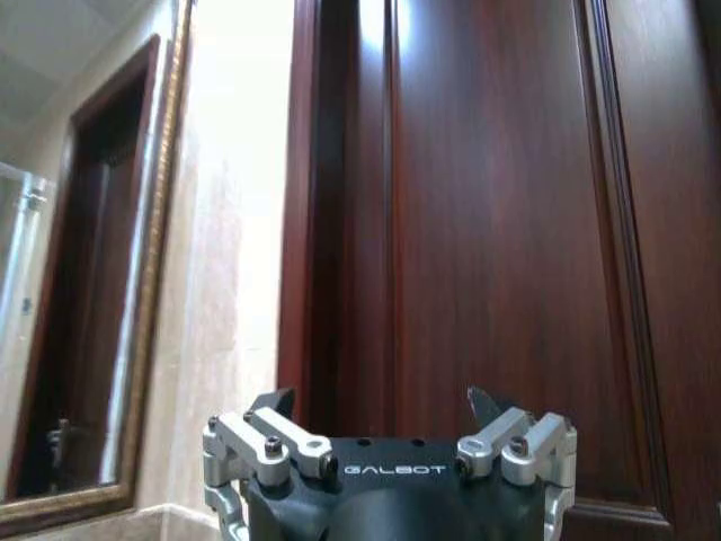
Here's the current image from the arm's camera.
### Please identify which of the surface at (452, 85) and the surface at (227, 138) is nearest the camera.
The surface at (452, 85)

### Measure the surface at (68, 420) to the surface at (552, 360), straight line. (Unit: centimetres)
171.6cm

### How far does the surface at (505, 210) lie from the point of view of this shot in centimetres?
64.0cm

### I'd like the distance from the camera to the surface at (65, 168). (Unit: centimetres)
159.7cm

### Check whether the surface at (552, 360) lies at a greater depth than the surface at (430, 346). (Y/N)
N

